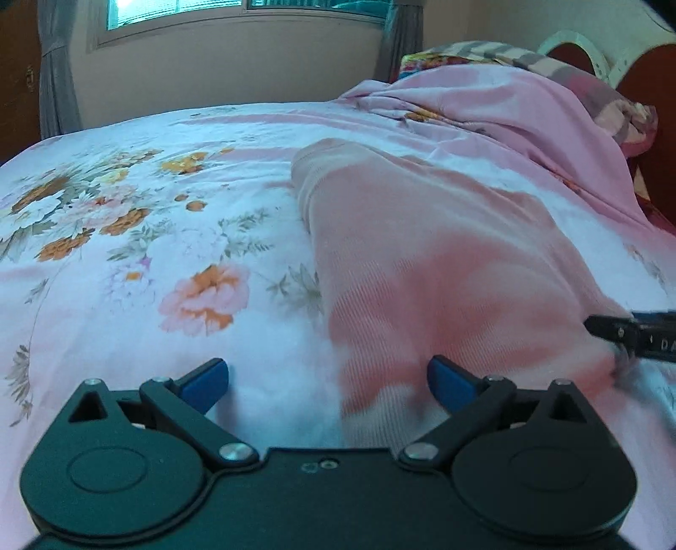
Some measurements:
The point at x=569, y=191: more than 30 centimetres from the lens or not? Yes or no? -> yes
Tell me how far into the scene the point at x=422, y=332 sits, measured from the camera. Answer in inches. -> approx. 5.8 inches
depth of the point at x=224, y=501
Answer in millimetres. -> approx. 45 millimetres
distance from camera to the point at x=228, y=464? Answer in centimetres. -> approx. 5.6 centimetres
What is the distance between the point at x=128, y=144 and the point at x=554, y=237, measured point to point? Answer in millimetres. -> approx. 642 millimetres
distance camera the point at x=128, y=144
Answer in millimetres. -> approx. 440 millimetres
